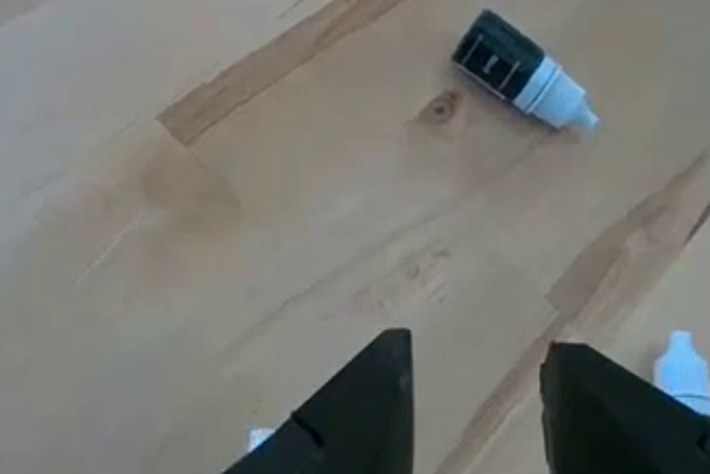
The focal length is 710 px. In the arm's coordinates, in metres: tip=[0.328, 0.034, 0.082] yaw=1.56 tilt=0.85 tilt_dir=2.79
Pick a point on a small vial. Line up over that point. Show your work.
Small vial: at (499, 57)
Spot straight below the gripper: (353, 441)
Error right in the image ≈ 0.034 m
Error up in the image ≈ 0.110 m
Image right, in the arm's axes = (cos(yaw), sin(yaw)) = (cos(1.56), sin(1.56)) = (0.011, 1.000)
Image up, in the arm's axes = (-sin(yaw), cos(yaw)) = (-1.000, 0.011)
Move = error right × image right + error up × image up = 0.034 × (0.011, 1.000) + 0.110 × (-1.000, 0.011) = (-0.110, 0.035) m
Target = tip + move = (0.328, 0.034) + (-0.110, 0.035) = (0.218, 0.069) m
Length of the move = √((-0.110)² + 0.035²) = 0.115 m
Lined up before the move (within 0.02 m)? 0.115 ≥ 0.02, so no
